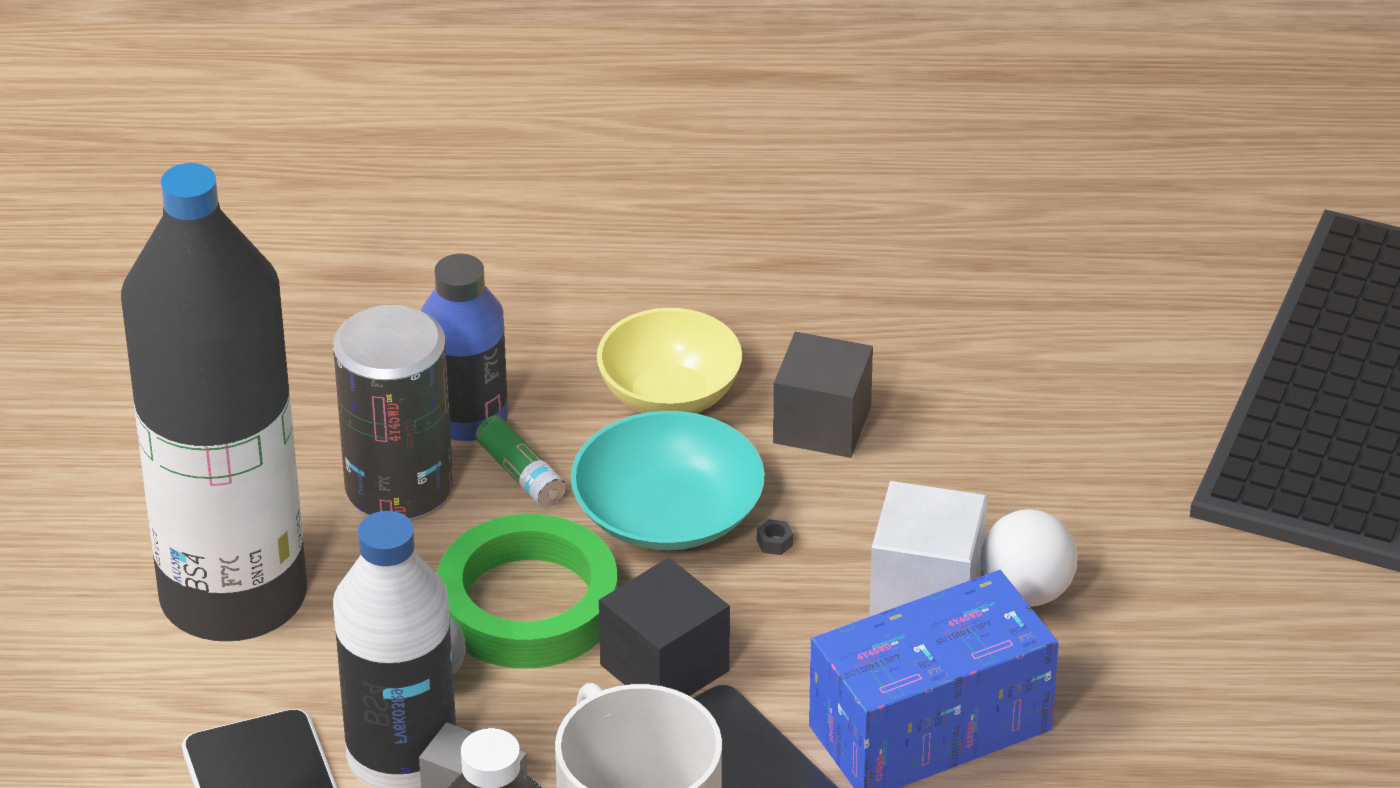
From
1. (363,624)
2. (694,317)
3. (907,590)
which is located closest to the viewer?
(363,624)

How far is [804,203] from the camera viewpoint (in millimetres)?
2743

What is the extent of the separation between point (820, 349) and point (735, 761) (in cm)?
31.3

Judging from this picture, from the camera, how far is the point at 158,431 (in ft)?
7.69

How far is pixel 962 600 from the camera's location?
2362 millimetres

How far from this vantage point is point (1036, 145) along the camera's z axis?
2.79 metres

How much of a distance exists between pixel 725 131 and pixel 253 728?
24.45 inches

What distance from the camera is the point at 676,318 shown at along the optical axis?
8.581 ft

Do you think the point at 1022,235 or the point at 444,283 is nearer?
the point at 444,283

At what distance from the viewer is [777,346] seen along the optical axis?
2.64 metres

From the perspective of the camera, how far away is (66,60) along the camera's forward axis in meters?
2.86

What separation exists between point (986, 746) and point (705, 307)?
1.389ft

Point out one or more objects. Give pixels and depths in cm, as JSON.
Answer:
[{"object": "bowl", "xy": [667, 479], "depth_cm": 253.9}, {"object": "box", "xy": [932, 683], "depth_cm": 231.4}]

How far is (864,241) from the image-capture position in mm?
2714

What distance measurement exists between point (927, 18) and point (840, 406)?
443 mm

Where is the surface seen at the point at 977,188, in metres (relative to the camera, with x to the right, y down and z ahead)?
(0.183, -0.136, 2.754)

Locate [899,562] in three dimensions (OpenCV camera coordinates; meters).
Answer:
(0.116, 0.098, 2.421)

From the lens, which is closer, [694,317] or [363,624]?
[363,624]
